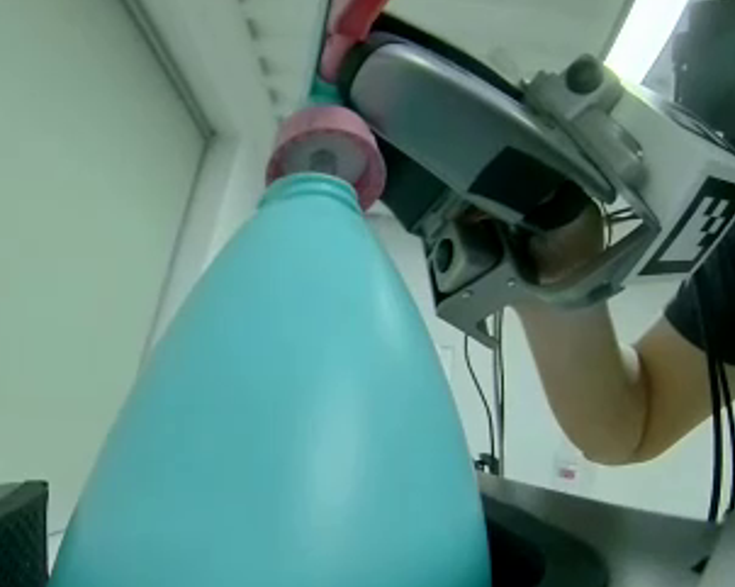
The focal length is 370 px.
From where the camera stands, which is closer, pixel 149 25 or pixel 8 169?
pixel 8 169

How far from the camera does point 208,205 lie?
190.1 centimetres

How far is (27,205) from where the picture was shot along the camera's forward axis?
2.624ft

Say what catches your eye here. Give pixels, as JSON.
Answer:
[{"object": "spray bottle", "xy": [276, 454]}]

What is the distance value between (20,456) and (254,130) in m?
2.161

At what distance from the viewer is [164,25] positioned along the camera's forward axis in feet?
4.129

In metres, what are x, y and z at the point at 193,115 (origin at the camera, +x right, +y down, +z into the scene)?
(-0.903, -1.018, 1.775)

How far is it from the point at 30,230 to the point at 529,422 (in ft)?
9.545

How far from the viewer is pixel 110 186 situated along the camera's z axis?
119.8 centimetres

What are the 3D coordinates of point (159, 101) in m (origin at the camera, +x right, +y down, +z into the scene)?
(-0.920, -0.947, 1.438)

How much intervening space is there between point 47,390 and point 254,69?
198.7 cm

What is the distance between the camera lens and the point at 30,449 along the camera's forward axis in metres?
0.877

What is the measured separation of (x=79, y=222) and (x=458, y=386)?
2.384 metres

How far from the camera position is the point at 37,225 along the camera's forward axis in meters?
0.850

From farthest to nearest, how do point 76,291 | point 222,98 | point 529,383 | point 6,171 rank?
point 529,383
point 222,98
point 76,291
point 6,171

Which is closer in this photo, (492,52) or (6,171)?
(6,171)

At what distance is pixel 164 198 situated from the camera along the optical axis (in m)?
1.609

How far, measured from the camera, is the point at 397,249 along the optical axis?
297.6cm
